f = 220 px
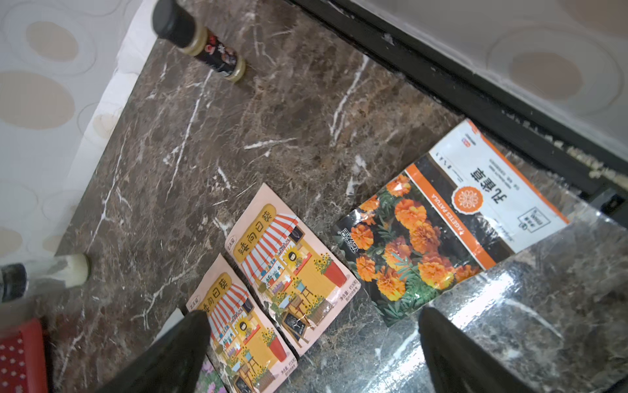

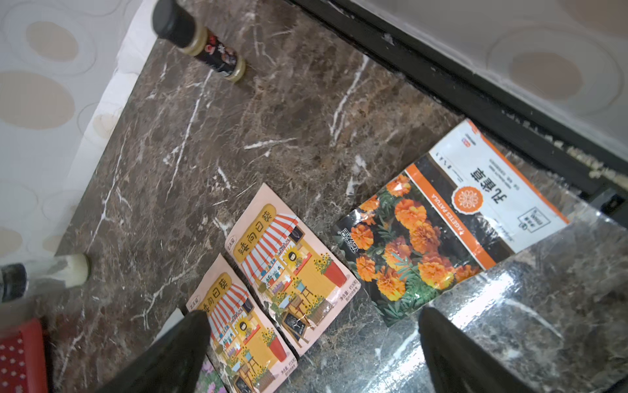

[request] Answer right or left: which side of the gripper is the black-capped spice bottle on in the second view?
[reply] left
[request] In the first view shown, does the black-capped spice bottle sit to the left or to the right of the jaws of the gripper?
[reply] left
